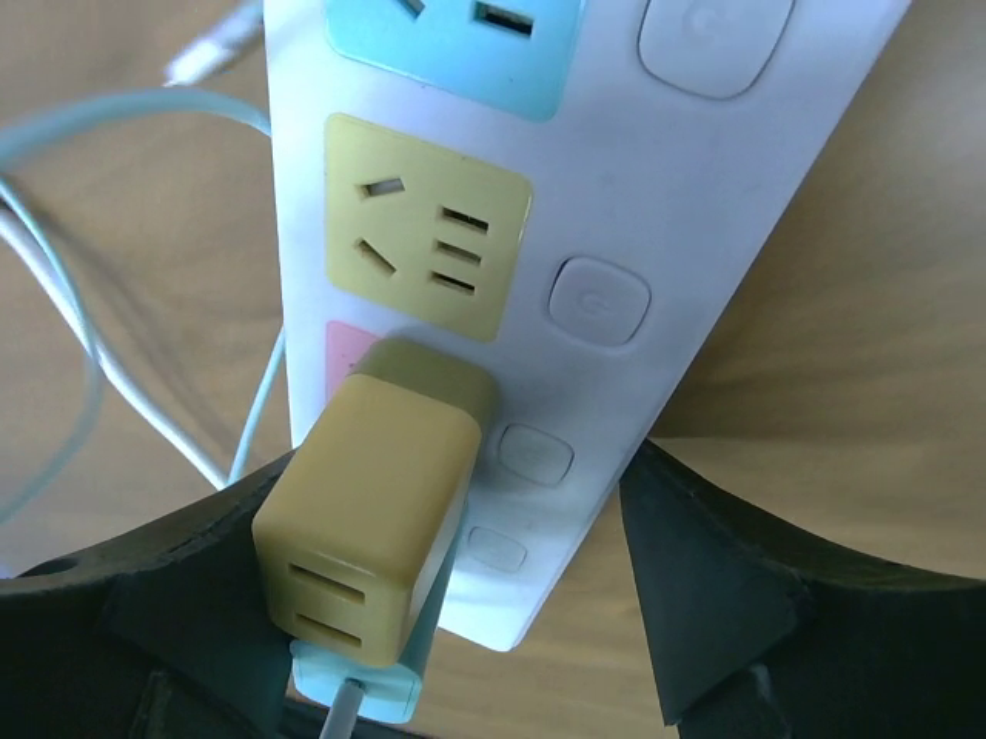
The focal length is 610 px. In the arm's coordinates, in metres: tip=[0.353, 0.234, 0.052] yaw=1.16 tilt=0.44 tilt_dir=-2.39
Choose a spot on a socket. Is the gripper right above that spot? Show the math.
Socket: pixel (501, 54)
Spot straight below the gripper: (474, 452)
Offset right in the picture ≈ 0.016 m
Offset up in the picture ≈ 0.093 m
Picture right, in the arm's axes = (cos(yaw), sin(yaw)) = (cos(1.16), sin(1.16)) = (0.399, 0.917)
Picture up, in the arm's axes = (-sin(yaw), cos(yaw)) = (-0.917, 0.399)
Move = offset right · picture right + offset up · picture up = 0.016 · (0.399, 0.917) + 0.093 · (-0.917, 0.399) = (-0.079, 0.052) m
Goal = tip + move = (0.353, 0.234) + (-0.079, 0.052) = (0.274, 0.286) m
Length of the move = √((-0.079)² + 0.052²) = 0.095 m
Lined up (within 0.02 m)? 0.095 ≥ 0.02, so no
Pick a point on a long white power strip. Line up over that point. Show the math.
Long white power strip: pixel (539, 188)
Spot straight below the gripper: (474, 452)
Offset right in the picture ≈ 0.021 m
Offset up in the picture ≈ 0.078 m
Picture right, in the arm's axes = (cos(yaw), sin(yaw)) = (cos(1.16), sin(1.16)) = (0.399, 0.917)
Picture up, in the arm's axes = (-sin(yaw), cos(yaw)) = (-0.917, 0.399)
Move = offset right · picture right + offset up · picture up = 0.021 · (0.399, 0.917) + 0.078 · (-0.917, 0.399) = (-0.063, 0.050) m
Goal = tip + move = (0.353, 0.234) + (-0.063, 0.050) = (0.290, 0.284) m
Length of the move = √((-0.063)² + 0.050²) = 0.080 m
Already lined up (within 0.02 m)? 0.080 ≥ 0.02, so no
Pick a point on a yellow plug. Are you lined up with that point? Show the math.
Yellow plug: pixel (358, 522)
Spot straight below the gripper: (474, 452)
Offset right in the picture ≈ 0.007 m (measured parallel to the ground, though from here the point appears left of the landing spot)
Offset up in the picture ≈ 0.039 m (measured parallel to the ground, though from here the point appears below the landing spot)
Picture right, in the arm's axes = (cos(yaw), sin(yaw)) = (cos(1.16), sin(1.16)) = (0.399, 0.917)
Picture up, in the arm's axes = (-sin(yaw), cos(yaw)) = (-0.917, 0.399)
Move = offset right · picture right + offset up · picture up = 0.007 · (0.399, 0.917) + 0.039 · (-0.917, 0.399) = (-0.033, 0.022) m
Goal = tip + move = (0.353, 0.234) + (-0.033, 0.022) = (0.320, 0.256) m
Length of the move = √((-0.033)² + 0.022²) = 0.040 m
Lined up (within 0.02 m)? 0.040 ≥ 0.02, so no
